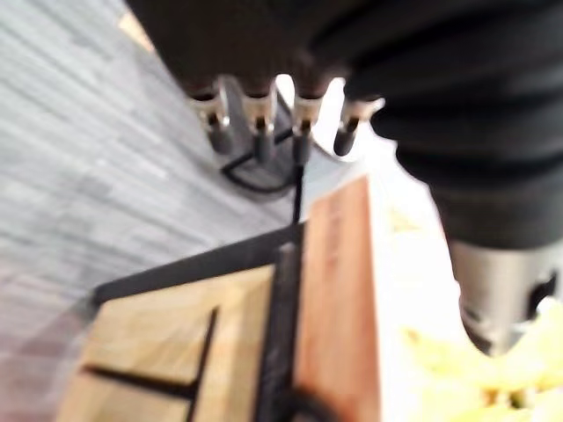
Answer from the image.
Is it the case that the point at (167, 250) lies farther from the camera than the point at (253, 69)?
Yes.
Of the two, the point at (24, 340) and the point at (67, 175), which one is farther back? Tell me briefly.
The point at (67, 175) is the farther one.
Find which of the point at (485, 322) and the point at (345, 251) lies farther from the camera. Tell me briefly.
That would be the point at (345, 251).
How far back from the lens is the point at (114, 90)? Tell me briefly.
The camera is 83 centimetres from the point at (114, 90).
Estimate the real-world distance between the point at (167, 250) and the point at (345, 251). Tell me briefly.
Somewhere around 78 centimetres.
